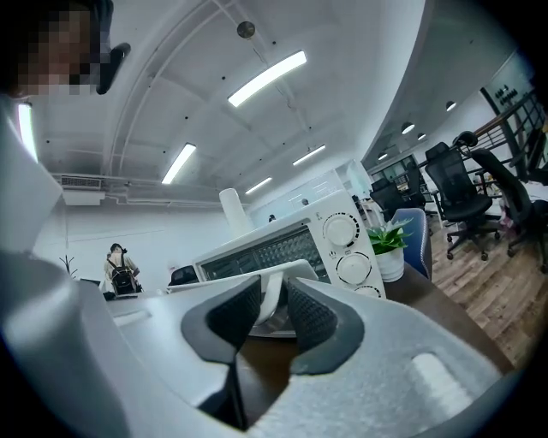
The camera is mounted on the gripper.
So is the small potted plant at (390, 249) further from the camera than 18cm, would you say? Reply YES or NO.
YES

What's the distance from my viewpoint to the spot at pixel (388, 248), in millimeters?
232

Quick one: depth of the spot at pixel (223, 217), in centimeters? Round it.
473

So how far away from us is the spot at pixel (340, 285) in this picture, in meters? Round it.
0.17

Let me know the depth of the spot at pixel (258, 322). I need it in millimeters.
88

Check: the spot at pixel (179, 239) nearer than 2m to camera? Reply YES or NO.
NO

